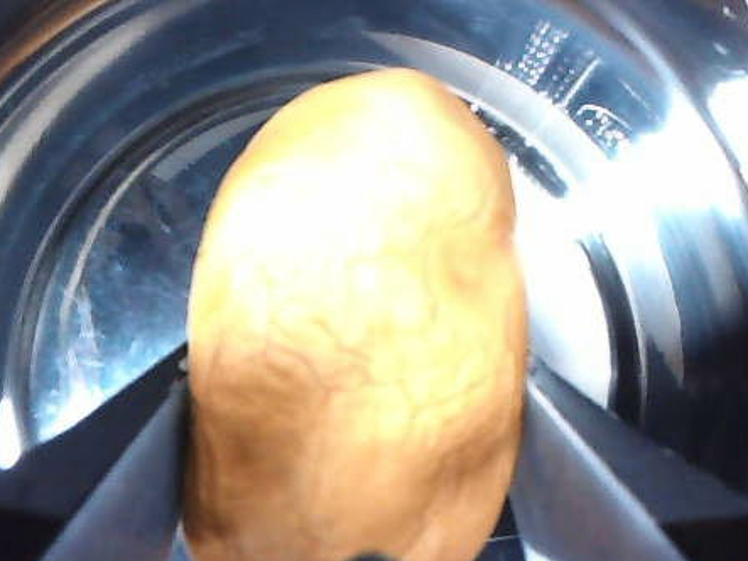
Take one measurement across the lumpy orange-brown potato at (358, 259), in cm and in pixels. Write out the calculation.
Actual size ≈ 6.3 cm
Endpoints: (353, 556), (362, 75)
Apparent size = sqrt((362 - 353)^2 + (556 - 75)^2) = 481 px
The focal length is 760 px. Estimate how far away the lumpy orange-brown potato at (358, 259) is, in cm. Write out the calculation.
Distance = focal length * actual size / apparent size = 760 * 6.3 / 481 = 10.0 cm
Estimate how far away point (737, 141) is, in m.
0.13
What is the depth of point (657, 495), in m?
0.09
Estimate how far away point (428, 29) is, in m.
0.16
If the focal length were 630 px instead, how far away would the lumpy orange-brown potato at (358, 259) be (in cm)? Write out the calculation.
Distance = focal length * actual size / apparent size = 630 * 6.3 / 481 = 8.3 cm
